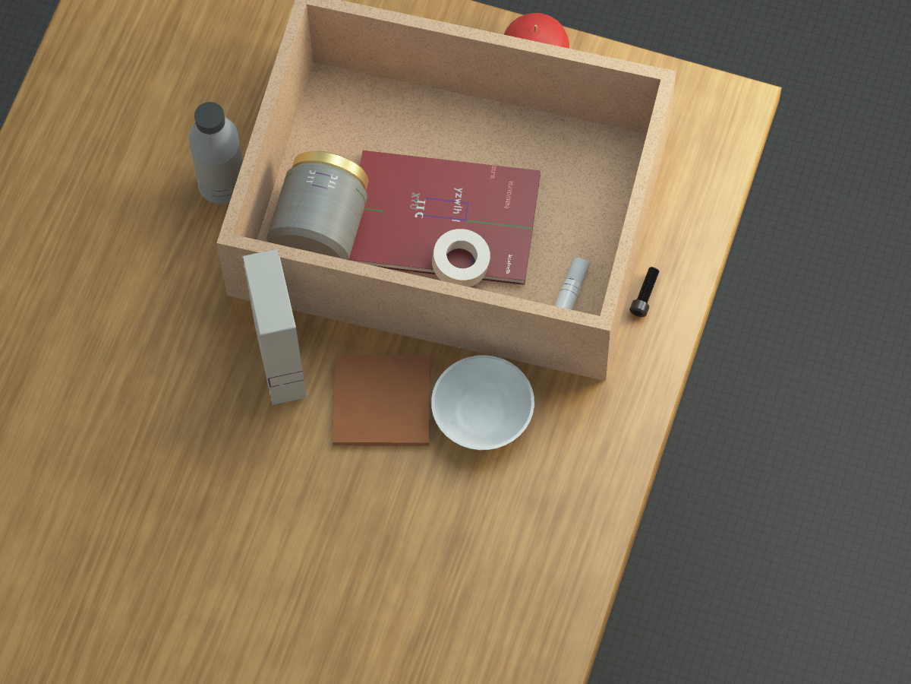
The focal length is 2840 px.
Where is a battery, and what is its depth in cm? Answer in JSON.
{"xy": [572, 283], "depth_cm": 290.0}
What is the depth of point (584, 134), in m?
2.993
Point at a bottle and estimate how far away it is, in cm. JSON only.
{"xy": [215, 153], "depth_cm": 287.2}
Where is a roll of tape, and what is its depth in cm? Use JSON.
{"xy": [465, 243], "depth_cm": 291.0}
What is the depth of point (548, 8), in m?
3.859
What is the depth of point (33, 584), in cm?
279.4
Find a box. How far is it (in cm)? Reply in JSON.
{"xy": [275, 326], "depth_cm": 272.1}
